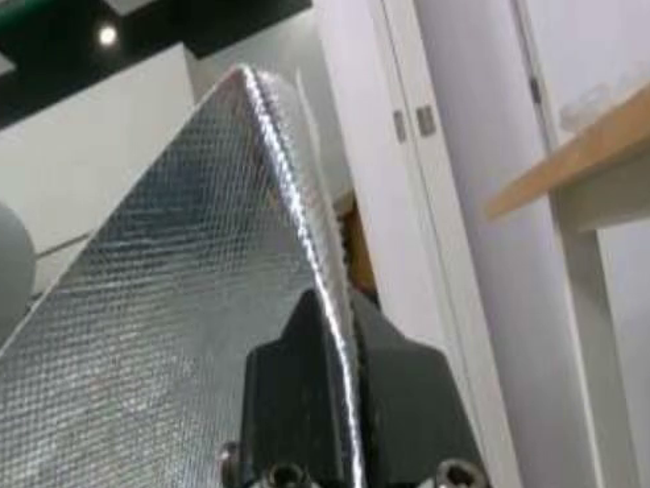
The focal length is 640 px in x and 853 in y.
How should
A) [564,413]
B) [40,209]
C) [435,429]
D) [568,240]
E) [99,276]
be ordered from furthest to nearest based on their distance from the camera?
[40,209] > [564,413] > [568,240] > [99,276] > [435,429]

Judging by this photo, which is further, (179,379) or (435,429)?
(179,379)

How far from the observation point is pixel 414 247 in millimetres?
1249

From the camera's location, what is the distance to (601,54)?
52.20 inches

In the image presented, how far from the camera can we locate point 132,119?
10.970ft

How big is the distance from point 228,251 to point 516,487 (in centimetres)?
116.1

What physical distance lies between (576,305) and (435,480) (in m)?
0.854

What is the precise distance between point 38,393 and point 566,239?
2.717 feet

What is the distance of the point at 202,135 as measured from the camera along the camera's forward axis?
0.510 ft

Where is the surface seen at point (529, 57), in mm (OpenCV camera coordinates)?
(406, -278, 1339)

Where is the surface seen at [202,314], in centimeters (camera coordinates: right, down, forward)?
(-3.1, 1.3, 15.7)

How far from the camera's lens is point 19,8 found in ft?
12.871

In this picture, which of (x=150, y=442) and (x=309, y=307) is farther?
(x=150, y=442)

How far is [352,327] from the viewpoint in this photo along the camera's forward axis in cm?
12.3

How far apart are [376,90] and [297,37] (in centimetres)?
414.8

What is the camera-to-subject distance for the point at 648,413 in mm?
1297

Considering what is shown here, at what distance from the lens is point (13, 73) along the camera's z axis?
4943mm

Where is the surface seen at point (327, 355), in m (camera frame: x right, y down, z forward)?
(0.000, 0.015, 0.115)

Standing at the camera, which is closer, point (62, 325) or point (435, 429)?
point (435, 429)

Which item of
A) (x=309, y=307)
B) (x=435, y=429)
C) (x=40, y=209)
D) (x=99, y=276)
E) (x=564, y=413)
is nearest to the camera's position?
(x=435, y=429)

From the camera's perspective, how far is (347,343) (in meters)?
0.117

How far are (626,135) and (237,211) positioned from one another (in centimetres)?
32.4

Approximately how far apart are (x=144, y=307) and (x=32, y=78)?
5.388 meters
